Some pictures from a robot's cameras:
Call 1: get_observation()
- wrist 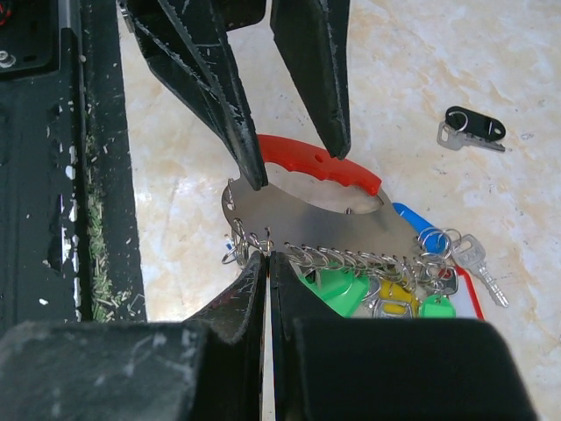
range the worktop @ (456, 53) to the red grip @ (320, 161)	7.4 in
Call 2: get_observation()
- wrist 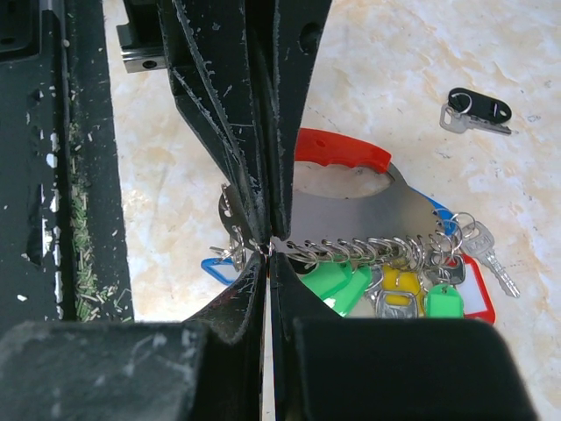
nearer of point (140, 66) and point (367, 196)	point (140, 66)
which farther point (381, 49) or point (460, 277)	point (381, 49)
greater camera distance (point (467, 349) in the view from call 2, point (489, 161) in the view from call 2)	point (489, 161) in the view from call 2
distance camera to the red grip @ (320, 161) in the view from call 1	8.5 in
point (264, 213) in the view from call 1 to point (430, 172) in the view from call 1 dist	6.2 in
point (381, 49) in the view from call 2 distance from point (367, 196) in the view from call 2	5.2 in
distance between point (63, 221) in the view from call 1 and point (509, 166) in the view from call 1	13.3 in
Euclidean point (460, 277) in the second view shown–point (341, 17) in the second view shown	9.0 in
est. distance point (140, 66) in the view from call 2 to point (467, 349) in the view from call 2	6.2 in
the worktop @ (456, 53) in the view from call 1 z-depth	11.8 in
